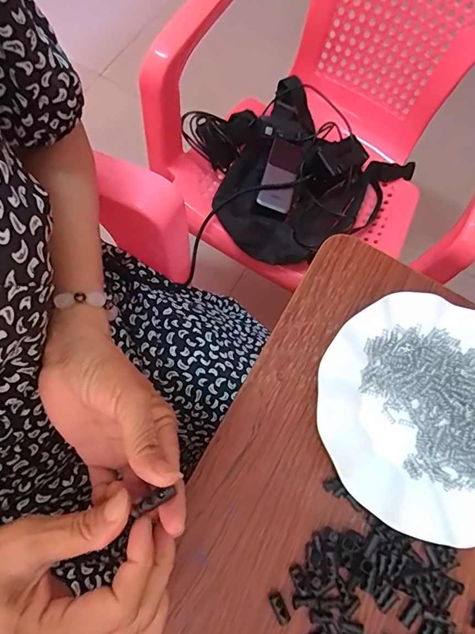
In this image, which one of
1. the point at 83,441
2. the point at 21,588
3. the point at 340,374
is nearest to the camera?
the point at 21,588

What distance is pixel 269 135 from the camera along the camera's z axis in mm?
660

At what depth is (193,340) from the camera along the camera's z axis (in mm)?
466

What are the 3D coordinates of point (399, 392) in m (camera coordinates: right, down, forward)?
(0.136, 0.064, 0.345)

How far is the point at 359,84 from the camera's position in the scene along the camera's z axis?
2.213ft

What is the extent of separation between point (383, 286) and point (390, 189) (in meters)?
0.370

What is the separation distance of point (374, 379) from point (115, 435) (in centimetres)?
21.2

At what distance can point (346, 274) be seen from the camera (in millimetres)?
385

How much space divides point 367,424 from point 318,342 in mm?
78

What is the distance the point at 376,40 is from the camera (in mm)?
629

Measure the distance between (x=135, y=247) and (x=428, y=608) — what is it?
440 millimetres

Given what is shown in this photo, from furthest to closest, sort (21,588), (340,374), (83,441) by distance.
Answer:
(340,374) → (83,441) → (21,588)

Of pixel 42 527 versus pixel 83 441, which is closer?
pixel 42 527

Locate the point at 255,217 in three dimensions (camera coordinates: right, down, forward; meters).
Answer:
(0.027, -0.146, 0.604)

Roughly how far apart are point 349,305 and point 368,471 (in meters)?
0.142

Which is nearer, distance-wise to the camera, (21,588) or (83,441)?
(21,588)

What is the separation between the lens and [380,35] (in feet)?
2.042

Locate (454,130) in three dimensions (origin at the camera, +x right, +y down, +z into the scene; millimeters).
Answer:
(464, -399, 880)

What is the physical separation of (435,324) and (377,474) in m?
0.137

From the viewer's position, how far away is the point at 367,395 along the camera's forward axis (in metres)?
0.344

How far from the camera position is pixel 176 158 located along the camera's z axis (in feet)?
2.074

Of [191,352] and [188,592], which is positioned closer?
[188,592]

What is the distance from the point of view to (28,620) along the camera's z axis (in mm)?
198
